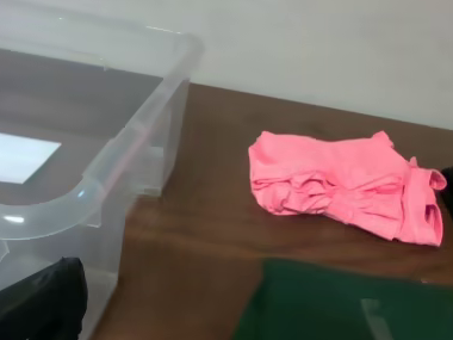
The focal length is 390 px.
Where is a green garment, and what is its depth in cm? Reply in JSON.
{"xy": [327, 316], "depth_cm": 24.4}
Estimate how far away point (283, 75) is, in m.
0.611
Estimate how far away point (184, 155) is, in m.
0.438
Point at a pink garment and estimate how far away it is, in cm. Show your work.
Position in the image: (347, 180)
Opposite edges: (250, 166), (433, 192)
Span in pixels = sqrt((433 - 250)^2 + (192 - 166)^2) = 185 px
Real span ≈ 19.6 cm
Distance = focal length * real span / span in pixels = 390 * 19.6 / 185 = 41.3 cm
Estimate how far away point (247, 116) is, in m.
0.553
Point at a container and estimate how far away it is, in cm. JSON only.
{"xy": [19, 68], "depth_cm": 38.9}
